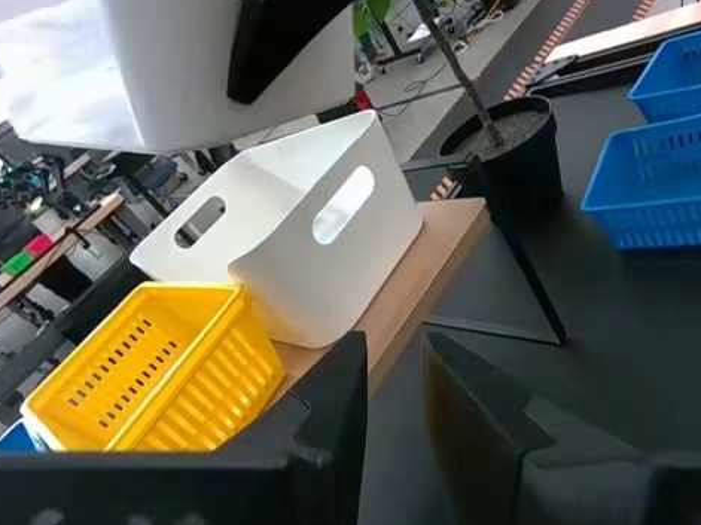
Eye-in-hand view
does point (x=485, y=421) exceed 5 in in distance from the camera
no
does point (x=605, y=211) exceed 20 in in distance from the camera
no
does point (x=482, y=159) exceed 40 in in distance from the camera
no
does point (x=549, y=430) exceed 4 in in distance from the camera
no
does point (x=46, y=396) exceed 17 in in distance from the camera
no
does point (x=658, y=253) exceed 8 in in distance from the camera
yes
